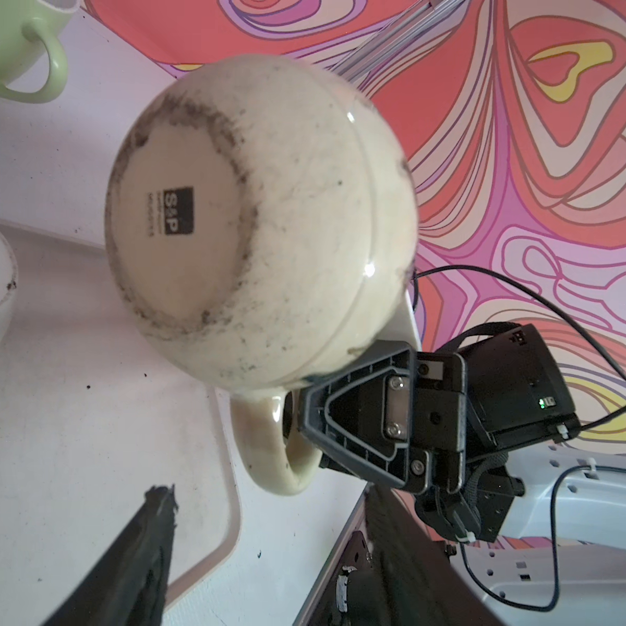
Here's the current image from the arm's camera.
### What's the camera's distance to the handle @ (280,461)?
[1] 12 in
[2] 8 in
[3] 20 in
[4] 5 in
[4]

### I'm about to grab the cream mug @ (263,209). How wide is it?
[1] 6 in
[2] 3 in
[2]

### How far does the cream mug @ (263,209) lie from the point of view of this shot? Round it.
3 in

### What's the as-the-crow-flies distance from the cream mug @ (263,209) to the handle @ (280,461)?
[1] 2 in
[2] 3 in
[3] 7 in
[2]

